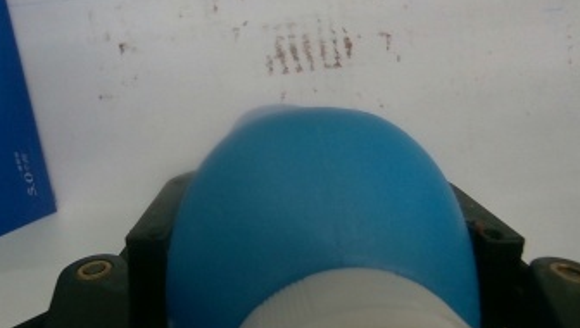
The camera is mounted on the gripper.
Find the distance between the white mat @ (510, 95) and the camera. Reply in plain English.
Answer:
The depth is 33.7 centimetres.
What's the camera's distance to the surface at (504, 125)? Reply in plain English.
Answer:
Its depth is about 34.0 centimetres.
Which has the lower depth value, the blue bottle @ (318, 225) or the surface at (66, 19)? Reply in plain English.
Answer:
The blue bottle @ (318, 225) is nearer.
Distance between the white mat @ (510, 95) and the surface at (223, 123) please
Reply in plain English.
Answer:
Somewhere around 25.0 centimetres.
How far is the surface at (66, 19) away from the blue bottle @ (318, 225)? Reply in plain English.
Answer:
My estimate is 30.4 centimetres.
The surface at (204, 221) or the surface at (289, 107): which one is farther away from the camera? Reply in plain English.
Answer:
I think the surface at (289, 107).
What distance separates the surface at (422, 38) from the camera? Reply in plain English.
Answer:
That's 32.1 centimetres.
